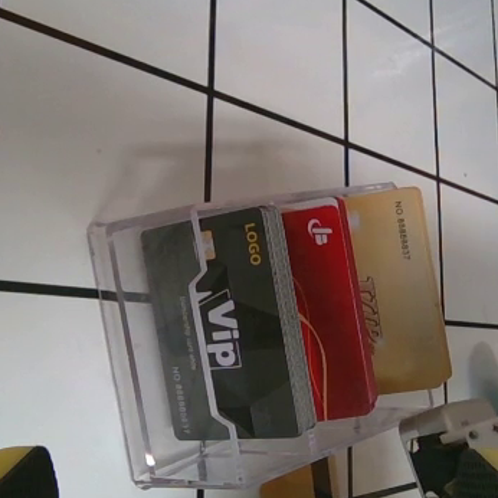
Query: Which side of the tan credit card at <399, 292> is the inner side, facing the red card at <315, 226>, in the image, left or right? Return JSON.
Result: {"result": "left"}
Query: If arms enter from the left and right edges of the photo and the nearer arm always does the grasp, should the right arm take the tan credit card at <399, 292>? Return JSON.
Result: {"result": "yes"}
